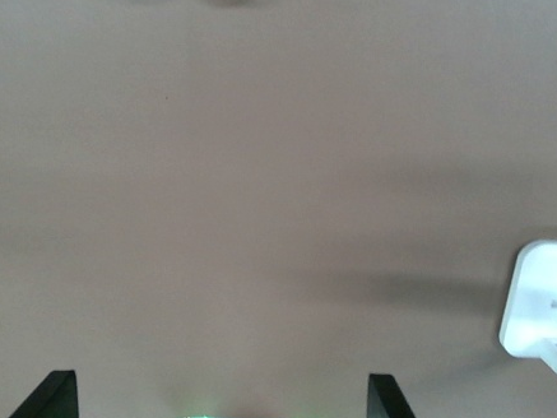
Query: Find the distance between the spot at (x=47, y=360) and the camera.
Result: About 674 mm
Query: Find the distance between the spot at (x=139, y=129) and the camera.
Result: About 576 mm
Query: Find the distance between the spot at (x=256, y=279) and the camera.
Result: About 645 mm
